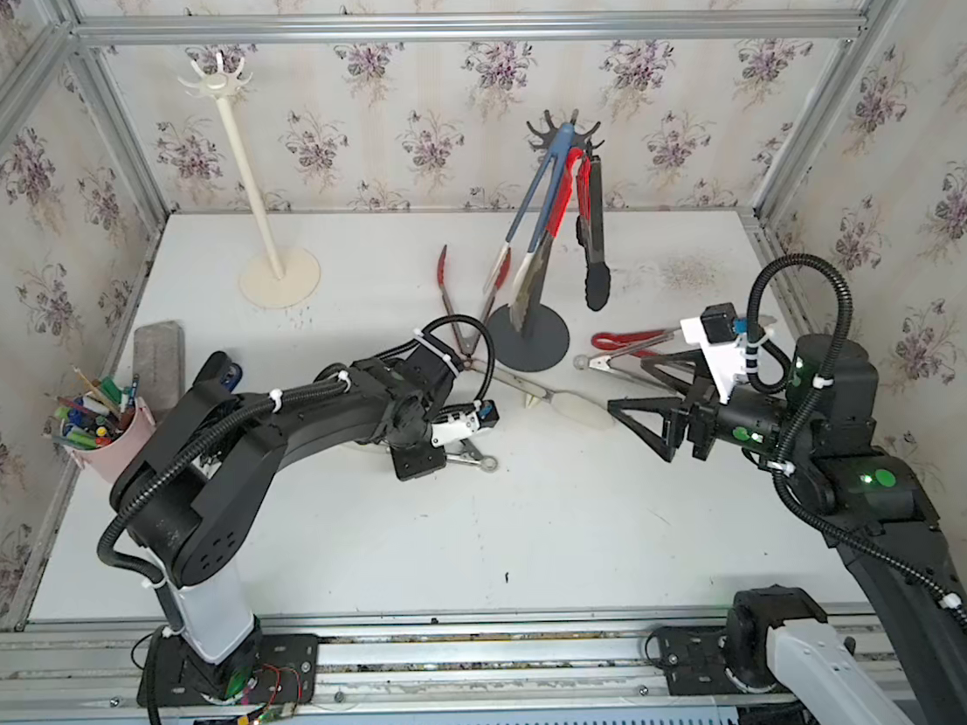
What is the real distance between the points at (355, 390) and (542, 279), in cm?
40.2
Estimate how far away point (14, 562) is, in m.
0.84
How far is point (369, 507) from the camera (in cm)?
87.2
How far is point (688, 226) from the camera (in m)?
1.24
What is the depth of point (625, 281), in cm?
114.0
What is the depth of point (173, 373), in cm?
97.4
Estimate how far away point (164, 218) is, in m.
1.24
